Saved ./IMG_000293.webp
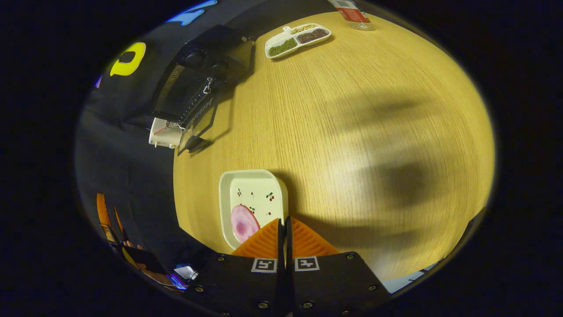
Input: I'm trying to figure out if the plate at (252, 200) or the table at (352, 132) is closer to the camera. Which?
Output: table
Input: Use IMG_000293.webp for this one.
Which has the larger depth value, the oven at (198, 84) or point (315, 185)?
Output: oven at (198, 84)
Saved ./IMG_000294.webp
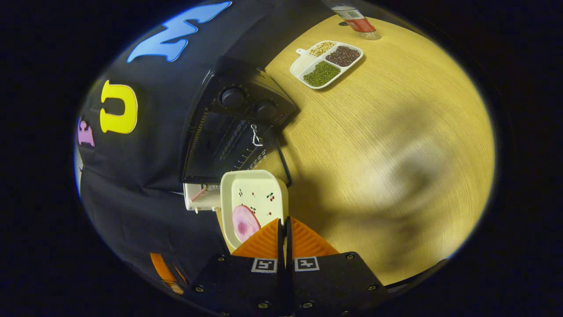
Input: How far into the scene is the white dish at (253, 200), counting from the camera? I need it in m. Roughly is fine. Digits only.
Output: 0.19
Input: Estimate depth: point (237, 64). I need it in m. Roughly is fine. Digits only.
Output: 0.23
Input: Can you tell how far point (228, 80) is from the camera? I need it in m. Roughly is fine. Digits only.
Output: 0.16
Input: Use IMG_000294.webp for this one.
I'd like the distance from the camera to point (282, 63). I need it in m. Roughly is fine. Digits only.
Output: 0.33
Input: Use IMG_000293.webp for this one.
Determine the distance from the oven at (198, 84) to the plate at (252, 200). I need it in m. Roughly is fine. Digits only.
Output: 0.36
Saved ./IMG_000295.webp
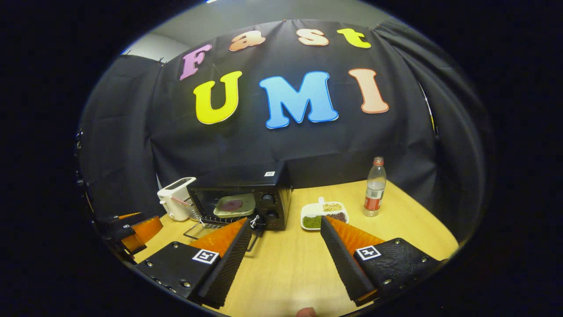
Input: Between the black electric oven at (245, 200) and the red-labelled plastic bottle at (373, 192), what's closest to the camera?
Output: red-labelled plastic bottle
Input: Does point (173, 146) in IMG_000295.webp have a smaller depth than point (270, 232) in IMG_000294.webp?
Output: No
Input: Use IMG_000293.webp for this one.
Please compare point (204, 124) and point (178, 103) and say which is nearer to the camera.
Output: point (204, 124)
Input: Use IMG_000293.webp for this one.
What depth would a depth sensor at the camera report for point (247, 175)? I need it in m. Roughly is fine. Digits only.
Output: 0.19
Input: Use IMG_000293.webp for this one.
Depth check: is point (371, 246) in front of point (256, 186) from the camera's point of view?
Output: Yes
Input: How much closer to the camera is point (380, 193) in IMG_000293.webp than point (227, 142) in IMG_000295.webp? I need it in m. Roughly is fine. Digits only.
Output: 0.56
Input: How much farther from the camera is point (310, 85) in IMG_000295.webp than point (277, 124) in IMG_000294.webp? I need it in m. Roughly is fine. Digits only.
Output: 0.27
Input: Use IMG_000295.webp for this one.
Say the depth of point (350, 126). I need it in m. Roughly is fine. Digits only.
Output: 0.58
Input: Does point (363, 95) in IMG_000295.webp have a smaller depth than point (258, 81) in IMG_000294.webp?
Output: No
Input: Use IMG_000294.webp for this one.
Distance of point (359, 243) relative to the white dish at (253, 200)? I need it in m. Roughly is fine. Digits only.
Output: 0.18
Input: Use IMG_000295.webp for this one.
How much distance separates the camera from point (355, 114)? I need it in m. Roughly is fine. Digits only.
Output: 0.56
